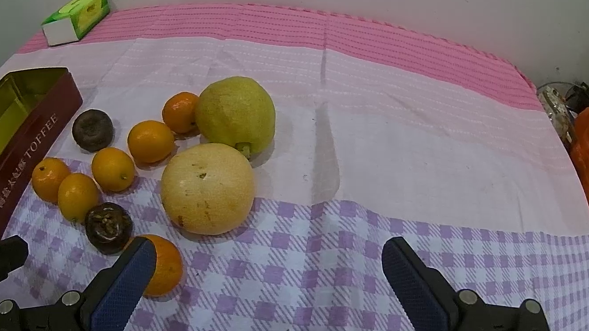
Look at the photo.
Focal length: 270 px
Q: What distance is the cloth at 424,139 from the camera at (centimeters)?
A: ~26.0 cm
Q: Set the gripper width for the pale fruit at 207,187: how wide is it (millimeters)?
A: ~62 mm
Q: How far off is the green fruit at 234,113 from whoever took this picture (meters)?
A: ~0.193 m
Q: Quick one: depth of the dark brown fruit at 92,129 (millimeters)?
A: ~221 mm
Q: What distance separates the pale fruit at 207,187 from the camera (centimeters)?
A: ~16.4 cm
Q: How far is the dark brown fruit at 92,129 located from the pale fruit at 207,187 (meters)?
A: ~0.152 m
